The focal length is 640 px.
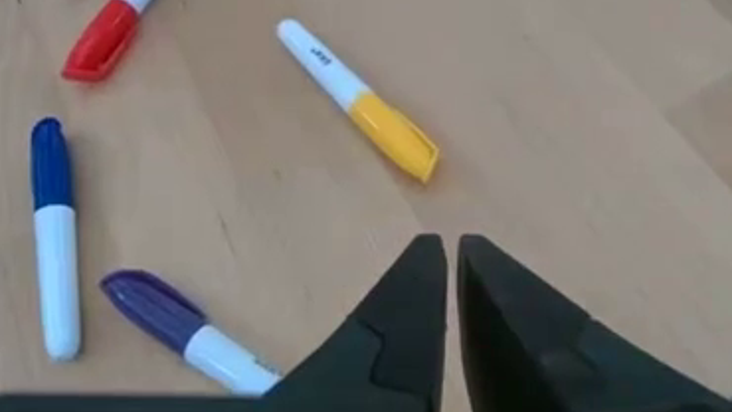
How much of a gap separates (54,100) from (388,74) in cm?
13.2

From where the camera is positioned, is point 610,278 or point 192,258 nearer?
point 610,278

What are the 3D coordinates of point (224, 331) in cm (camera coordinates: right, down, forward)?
(-4.4, 3.9, 20.8)

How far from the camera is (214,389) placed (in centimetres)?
20.1

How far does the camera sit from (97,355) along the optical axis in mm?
210

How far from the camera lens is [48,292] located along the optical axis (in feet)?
0.696

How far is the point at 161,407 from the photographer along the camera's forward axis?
0.124ft

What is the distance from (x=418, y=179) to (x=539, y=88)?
58mm

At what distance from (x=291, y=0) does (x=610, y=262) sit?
0.160m

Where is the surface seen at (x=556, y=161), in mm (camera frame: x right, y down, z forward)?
(66, -15, 218)

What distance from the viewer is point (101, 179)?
0.779 feet

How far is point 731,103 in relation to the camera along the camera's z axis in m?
0.219

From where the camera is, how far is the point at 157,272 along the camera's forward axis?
0.720 ft

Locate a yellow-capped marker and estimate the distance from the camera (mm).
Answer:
(355,102), 226 mm

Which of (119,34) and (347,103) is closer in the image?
(347,103)

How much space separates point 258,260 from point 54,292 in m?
0.065

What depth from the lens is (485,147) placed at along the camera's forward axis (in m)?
0.223

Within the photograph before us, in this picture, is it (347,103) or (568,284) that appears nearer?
(568,284)
